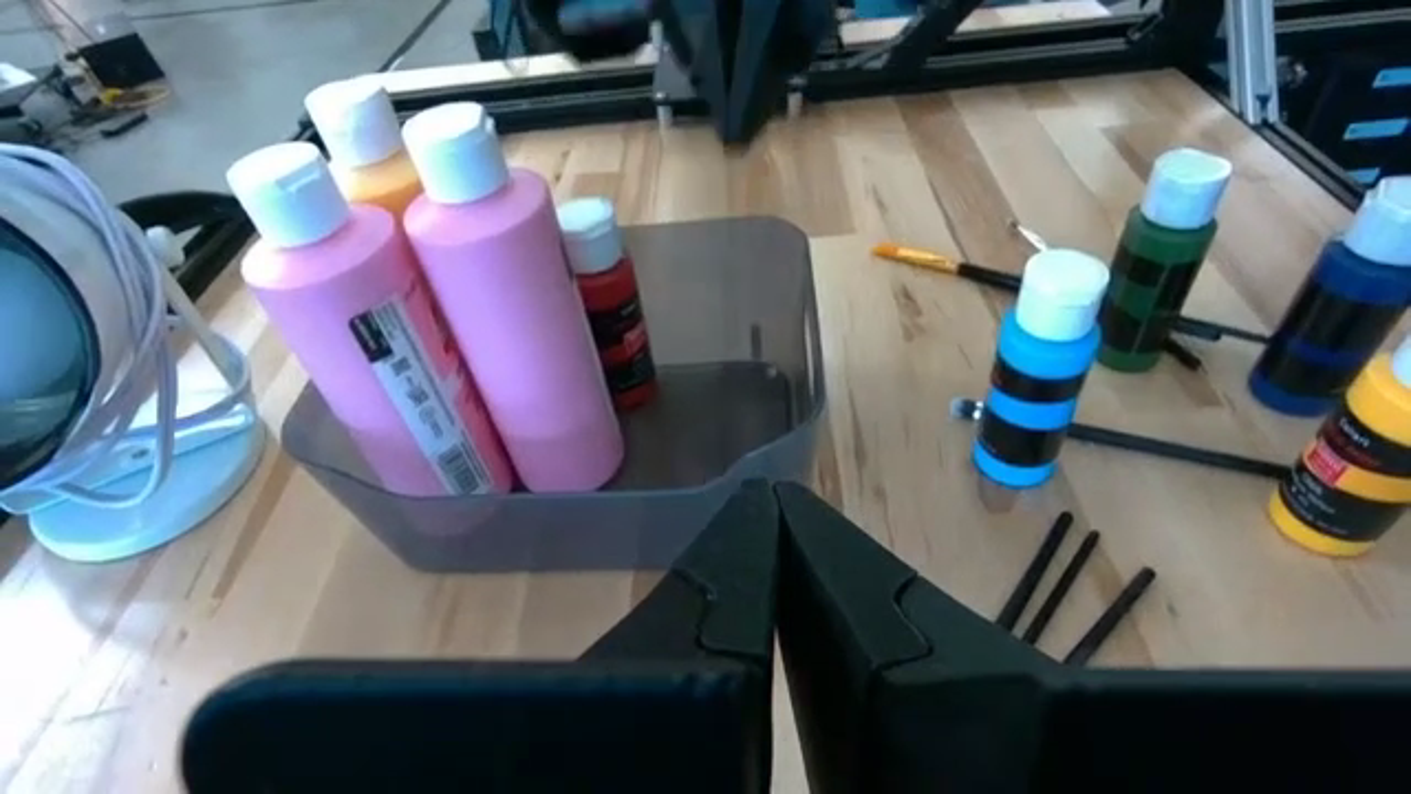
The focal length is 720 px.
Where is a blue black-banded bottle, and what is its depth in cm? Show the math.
Position in the image: (1050, 338)
Edge pixels: (998, 353), (1081, 381)
Apparent size = sqrt((1081 - 998)^2 + (381 - 353)^2) = 88 px
Actual size ≈ 3.0 cm
Distance from the camera = focal length * actual size / apparent size = 720 * 3.0 / 88 = 24.5 cm
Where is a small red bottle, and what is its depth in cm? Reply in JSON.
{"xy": [600, 263], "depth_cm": 29.8}
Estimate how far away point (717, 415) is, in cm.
34.6
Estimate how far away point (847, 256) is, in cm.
43.0
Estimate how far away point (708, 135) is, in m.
0.569
